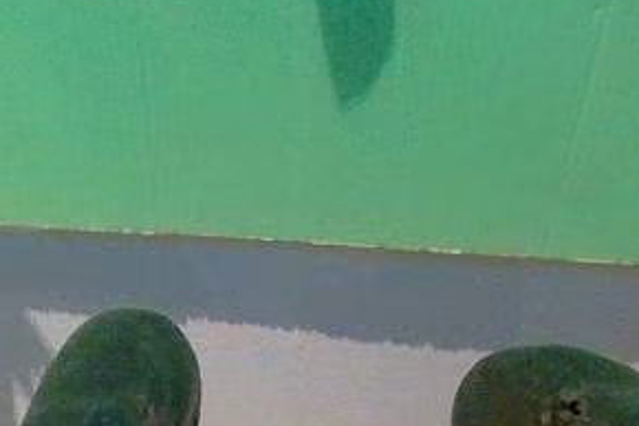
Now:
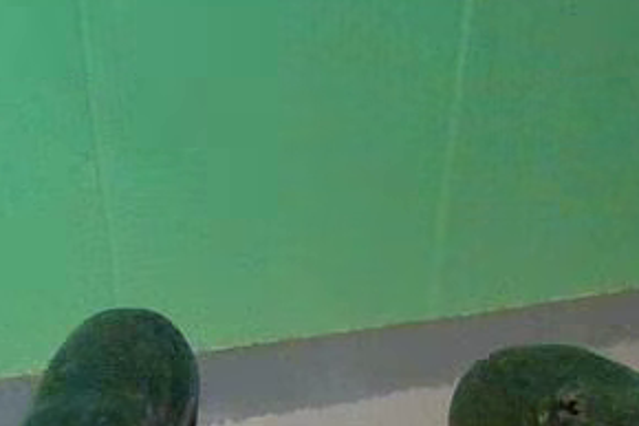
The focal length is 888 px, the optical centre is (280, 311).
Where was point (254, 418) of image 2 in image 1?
out of view
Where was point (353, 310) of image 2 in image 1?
out of view
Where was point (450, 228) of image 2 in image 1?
out of view
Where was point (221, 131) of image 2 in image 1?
out of view
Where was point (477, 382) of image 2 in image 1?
on the gripper
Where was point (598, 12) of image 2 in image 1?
out of view
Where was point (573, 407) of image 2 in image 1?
on the gripper
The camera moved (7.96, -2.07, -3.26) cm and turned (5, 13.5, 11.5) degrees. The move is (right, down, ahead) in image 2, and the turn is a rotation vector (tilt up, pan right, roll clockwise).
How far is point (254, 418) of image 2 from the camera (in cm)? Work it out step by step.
Match in image 1: out of view, so can't triangulate
Depth: about 36.5 cm
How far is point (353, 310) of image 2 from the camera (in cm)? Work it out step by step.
Match in image 1: out of view, so can't triangulate
Depth: about 33.1 cm
